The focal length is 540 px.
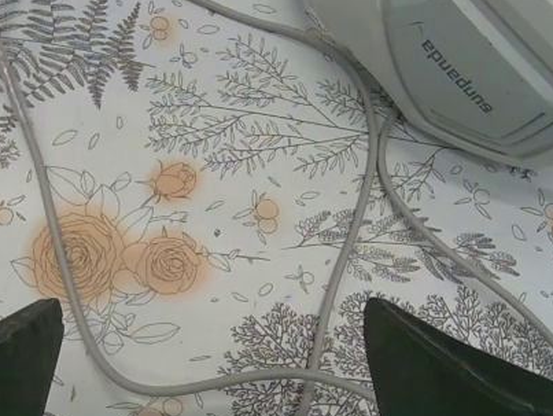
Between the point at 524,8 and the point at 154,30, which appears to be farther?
the point at 154,30

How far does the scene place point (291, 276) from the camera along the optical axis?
24.6 cm

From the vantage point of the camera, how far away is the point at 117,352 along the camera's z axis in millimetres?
222

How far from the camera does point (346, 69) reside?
0.926 feet

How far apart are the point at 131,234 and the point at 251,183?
0.06 m

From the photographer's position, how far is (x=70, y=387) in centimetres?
21.4

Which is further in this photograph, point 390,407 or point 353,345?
point 353,345

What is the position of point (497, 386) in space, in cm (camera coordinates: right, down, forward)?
(3.5, 2.9, 8.8)

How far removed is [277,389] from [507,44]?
162 millimetres

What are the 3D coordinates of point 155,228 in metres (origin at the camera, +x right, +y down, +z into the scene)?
(-0.055, 0.009, 0.241)

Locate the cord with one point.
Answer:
(229,382)

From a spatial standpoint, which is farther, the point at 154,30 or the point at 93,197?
the point at 154,30

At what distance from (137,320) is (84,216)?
53 mm

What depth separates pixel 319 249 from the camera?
25.2 cm

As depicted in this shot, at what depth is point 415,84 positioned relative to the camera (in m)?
0.24

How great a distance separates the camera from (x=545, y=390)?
0.287 feet

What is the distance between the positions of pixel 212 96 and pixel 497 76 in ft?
0.41

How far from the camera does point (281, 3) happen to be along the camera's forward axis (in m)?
0.29
